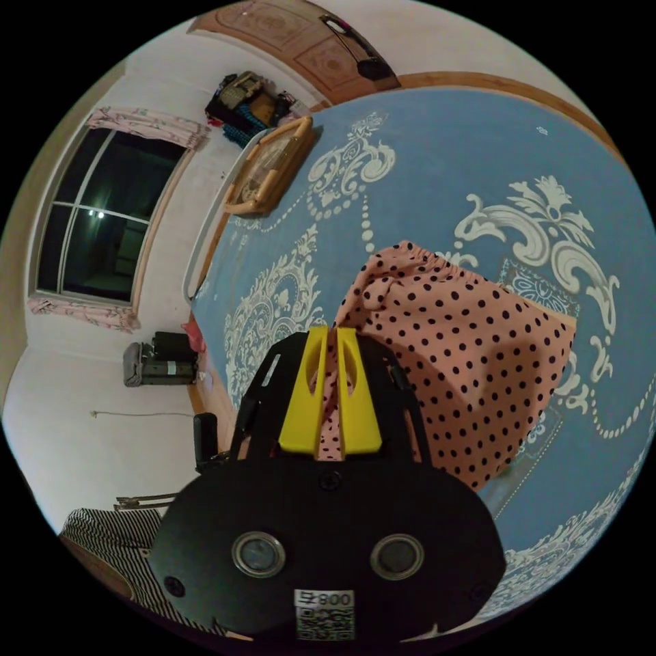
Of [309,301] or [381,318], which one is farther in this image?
[309,301]

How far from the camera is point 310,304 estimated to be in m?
0.39

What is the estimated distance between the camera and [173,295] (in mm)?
2444

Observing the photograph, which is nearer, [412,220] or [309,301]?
[412,220]

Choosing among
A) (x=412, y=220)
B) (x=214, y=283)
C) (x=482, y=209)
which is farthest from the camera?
(x=214, y=283)

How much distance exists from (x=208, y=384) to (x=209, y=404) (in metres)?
0.32

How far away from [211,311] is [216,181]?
108.03 inches

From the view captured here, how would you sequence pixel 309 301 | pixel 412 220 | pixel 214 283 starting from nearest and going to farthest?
pixel 412 220
pixel 309 301
pixel 214 283

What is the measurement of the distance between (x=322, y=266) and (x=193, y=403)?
3451mm

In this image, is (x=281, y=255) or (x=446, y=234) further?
(x=281, y=255)

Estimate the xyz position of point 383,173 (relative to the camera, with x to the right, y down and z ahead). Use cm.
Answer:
(10.8, -32.8, 29.9)

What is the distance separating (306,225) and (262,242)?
201mm

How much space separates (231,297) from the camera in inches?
24.95

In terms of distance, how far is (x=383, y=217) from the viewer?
30.1 centimetres

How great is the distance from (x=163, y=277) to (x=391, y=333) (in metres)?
3.43

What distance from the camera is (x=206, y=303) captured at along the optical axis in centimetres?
80.5

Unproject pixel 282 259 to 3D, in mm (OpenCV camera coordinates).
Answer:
(-125, -196, 467)

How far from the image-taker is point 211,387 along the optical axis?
2.43 metres

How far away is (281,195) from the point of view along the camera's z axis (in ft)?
1.69

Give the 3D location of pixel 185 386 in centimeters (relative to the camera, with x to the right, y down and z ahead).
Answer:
(-260.9, 92.1, 279.8)

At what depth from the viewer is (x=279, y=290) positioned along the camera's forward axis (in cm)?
45.9

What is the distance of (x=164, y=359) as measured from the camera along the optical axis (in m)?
2.38

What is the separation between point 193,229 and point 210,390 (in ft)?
7.95
